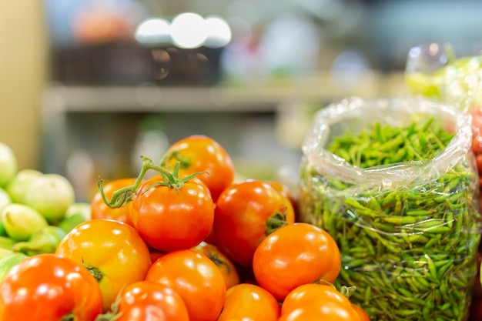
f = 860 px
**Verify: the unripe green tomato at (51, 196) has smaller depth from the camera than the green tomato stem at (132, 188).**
no

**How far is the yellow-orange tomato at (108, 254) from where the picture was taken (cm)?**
65.4 centimetres

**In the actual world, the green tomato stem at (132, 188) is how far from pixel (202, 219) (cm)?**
6.0 centimetres

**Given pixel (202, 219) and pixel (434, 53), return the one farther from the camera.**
pixel (434, 53)

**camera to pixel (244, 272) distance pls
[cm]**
76.3 centimetres

